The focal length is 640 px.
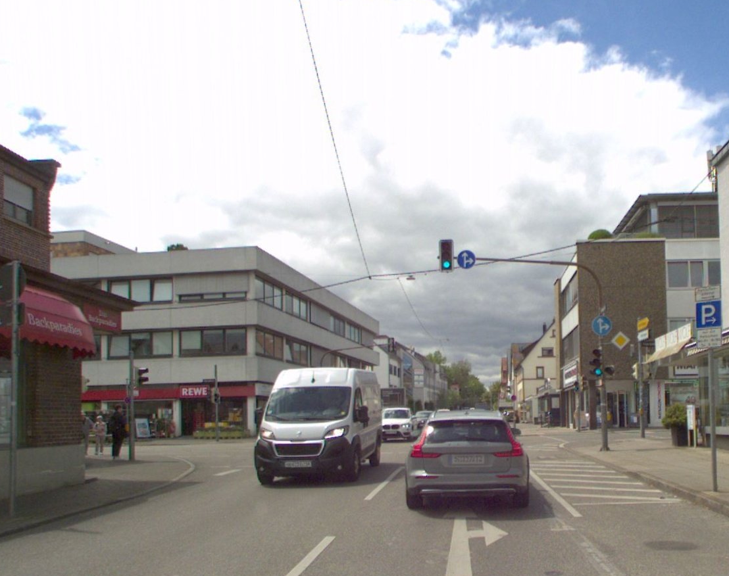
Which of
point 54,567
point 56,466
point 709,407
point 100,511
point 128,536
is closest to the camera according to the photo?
point 54,567

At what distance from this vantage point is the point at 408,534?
7.42 metres

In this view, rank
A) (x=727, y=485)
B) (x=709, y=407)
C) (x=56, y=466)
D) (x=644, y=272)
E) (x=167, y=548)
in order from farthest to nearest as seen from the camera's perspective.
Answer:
(x=644, y=272)
(x=709, y=407)
(x=56, y=466)
(x=727, y=485)
(x=167, y=548)

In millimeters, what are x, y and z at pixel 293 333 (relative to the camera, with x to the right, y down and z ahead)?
(-4948, 3555, 48950)

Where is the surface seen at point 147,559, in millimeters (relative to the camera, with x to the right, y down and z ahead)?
(-2272, 2849, 6792)

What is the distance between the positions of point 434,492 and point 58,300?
798cm

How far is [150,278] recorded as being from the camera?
46.4 m

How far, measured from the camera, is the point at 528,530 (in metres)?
7.23

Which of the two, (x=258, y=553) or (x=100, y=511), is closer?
(x=258, y=553)

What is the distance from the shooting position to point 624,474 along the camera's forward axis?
12636mm

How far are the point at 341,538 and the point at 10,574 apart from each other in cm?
328

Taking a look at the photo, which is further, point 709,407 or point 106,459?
point 106,459

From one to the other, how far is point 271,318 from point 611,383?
908 inches

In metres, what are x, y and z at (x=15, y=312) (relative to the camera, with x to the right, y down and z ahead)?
(-4.97, 0.44, 10.24)

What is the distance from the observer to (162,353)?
4532 centimetres

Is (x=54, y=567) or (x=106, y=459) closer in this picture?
(x=54, y=567)

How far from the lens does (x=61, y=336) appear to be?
39.1ft

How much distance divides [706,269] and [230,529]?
3478 centimetres

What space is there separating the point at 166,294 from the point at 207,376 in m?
6.53

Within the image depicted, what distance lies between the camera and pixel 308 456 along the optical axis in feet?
42.4

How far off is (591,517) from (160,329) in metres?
40.5

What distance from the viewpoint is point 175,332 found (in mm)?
45180

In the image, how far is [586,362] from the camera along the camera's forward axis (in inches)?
1381
